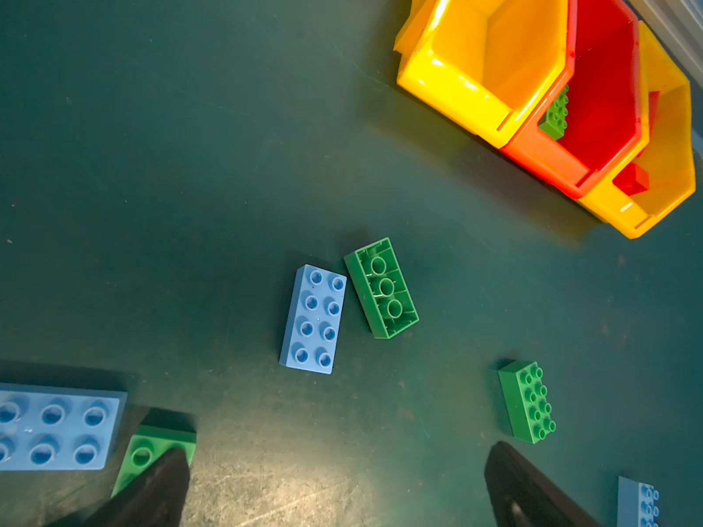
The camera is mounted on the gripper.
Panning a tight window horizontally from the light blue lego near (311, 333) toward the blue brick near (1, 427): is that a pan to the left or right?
left
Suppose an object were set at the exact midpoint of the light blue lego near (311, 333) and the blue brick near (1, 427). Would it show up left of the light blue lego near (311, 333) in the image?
yes
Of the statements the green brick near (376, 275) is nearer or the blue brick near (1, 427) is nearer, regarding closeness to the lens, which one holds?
the blue brick is nearer
